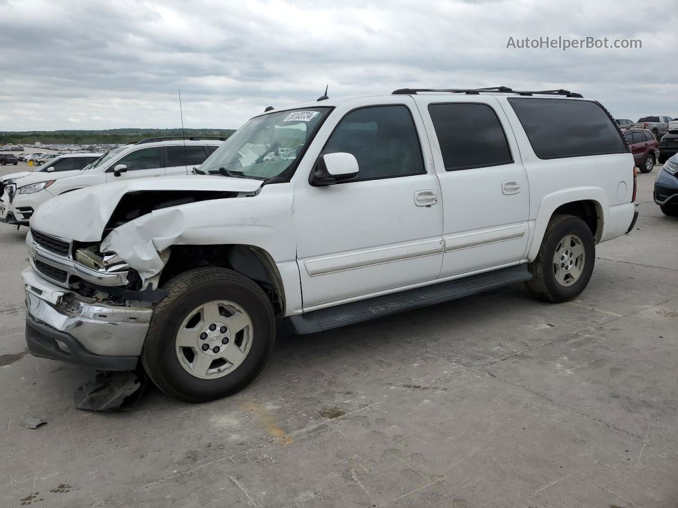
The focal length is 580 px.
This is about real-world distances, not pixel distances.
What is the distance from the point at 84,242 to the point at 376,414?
6.77 feet

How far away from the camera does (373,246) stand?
421cm

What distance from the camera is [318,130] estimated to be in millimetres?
4113

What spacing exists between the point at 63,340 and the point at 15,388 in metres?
1.03

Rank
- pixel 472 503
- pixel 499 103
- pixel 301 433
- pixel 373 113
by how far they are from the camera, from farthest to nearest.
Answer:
pixel 499 103, pixel 373 113, pixel 301 433, pixel 472 503

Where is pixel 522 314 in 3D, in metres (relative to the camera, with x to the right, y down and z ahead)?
(1.74, 0.57, 5.48)

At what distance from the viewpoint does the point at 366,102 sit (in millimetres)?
4359

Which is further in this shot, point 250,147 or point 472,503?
point 250,147

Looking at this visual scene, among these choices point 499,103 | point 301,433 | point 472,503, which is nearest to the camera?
point 472,503

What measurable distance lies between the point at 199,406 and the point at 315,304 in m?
1.02

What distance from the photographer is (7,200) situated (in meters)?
11.1

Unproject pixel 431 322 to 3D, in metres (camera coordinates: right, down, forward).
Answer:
(0.85, 0.63, 5.28)

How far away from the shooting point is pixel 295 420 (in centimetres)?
348

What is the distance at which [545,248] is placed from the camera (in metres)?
5.35

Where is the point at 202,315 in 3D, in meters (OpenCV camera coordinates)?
(-0.86, 0.39, 3.62)

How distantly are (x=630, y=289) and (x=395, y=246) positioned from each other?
11.1 feet

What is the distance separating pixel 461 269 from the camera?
4.81m

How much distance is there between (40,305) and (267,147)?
1.89 meters

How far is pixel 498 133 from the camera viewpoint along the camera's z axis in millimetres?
5051

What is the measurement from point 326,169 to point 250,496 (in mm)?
2058

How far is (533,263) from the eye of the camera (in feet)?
17.9

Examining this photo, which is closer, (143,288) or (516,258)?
(143,288)
